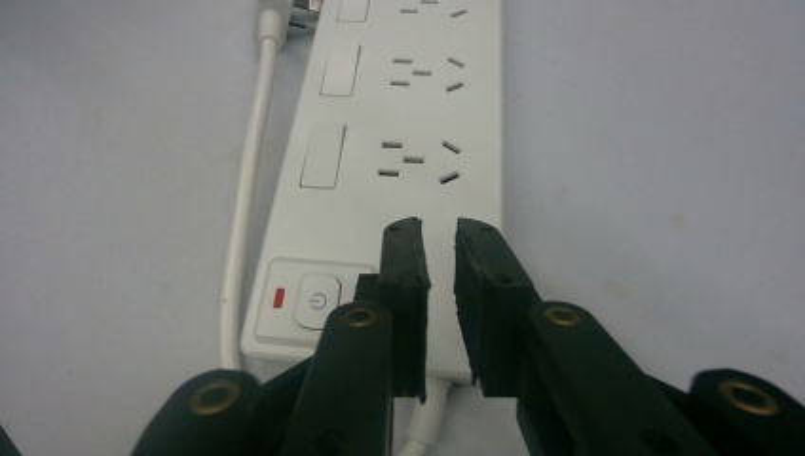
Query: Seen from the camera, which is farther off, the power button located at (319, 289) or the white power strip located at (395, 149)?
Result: The white power strip
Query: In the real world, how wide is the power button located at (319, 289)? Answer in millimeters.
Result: 14 millimeters
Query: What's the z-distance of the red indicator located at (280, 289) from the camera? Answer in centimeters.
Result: 14.1 centimeters
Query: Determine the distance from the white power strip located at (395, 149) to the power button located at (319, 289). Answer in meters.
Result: 0.062 meters
